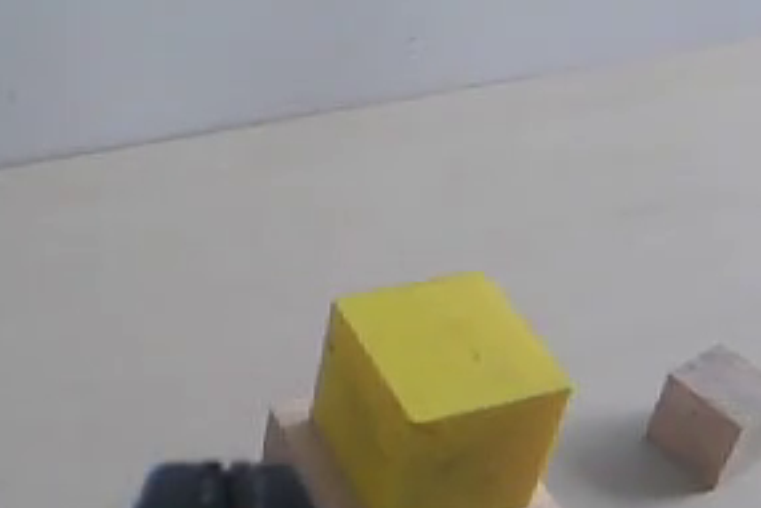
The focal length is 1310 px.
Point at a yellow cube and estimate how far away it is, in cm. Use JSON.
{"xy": [437, 405], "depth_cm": 41.3}
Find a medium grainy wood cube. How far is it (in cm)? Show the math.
Pixel: (717, 418)
Edges: (683, 464), (749, 365)
Size in pixels = √((749 - 683)² + (464 - 365)²) = 119 px
Actual size ≈ 5.3 cm
Depth = focal length × actual size / size in pixels = 1310 × 5.3 / 119 = 58.3 cm
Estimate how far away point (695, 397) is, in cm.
57.4
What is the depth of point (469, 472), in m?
0.435
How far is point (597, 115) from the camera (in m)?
0.814
